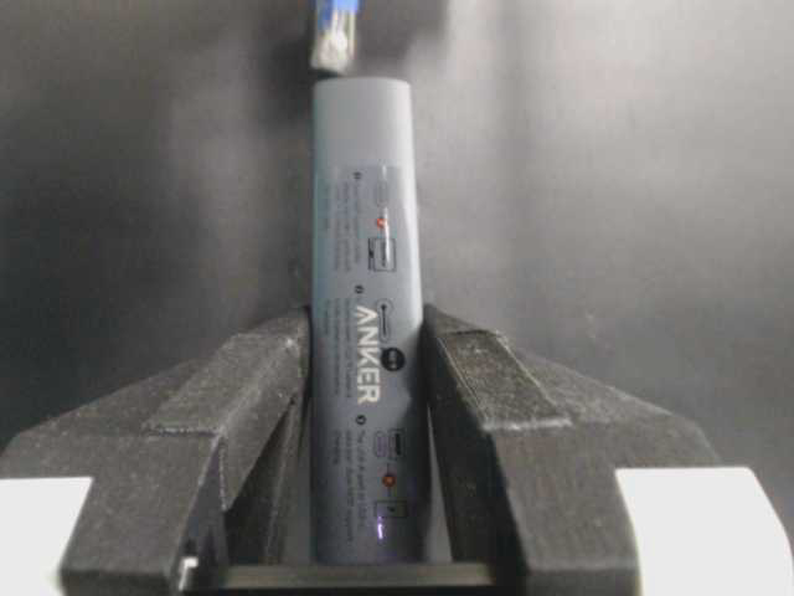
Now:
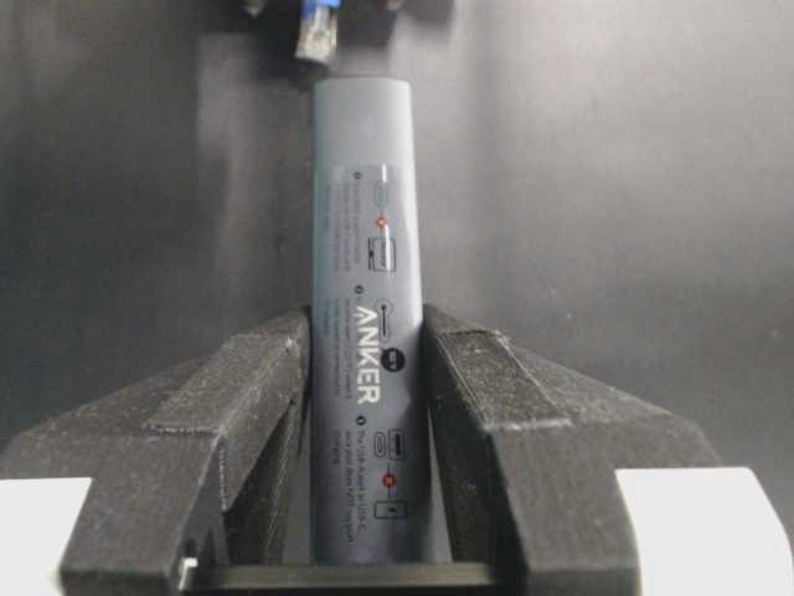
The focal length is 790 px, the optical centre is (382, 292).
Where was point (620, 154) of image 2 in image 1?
[656, 168]
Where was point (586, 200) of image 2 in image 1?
[619, 215]
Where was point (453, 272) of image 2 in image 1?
[479, 288]
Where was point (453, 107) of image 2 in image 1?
[480, 118]
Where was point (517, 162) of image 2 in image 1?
[547, 174]
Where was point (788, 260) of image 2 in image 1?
out of view
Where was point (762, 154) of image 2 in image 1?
out of view
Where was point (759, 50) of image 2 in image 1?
out of view
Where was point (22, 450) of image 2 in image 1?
on the gripper
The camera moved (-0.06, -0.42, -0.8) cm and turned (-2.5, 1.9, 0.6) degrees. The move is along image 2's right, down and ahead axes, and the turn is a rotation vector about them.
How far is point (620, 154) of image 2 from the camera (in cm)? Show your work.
Same point in image 1: (656, 168)
Lens distortion: small
With the camera's turn undone = (656, 168) rotated by (2.5, -1.9, -0.6) degrees = (628, 131)
Disparity in y = 131 − 154 = -23 px
Pixels from centre = 131 − 292 = -161 px
Depth = (focal length × move down − pixels from centre × move ahead) ÷ disparity = (790 × (-0.42) − (-161) × (-0.8)) ÷ (-23) = (-331.8 − 128.8) ÷ (-23) = -460.6 ÷ (-23) = 20.0 cm
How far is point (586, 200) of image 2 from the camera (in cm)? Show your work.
Same point in image 1: (619, 215)
Lens distortion: small
With the camera's turn undone = (619, 215) rotated by (2.5, -1.9, -0.6) degrees = (591, 179)
Disparity in y = 179 − 200 = -21 px
Pixels from centre = 179 − 292 = -113 px
Depth = (focal length × move down − pixels from centre × move ahead) ÷ disparity = (790 × (-0.42) − (-113) × (-0.8)) ÷ (-21) = (-331.8 − 90.4) ÷ (-21) = -422.2 ÷ (-21) = 20.1 cm
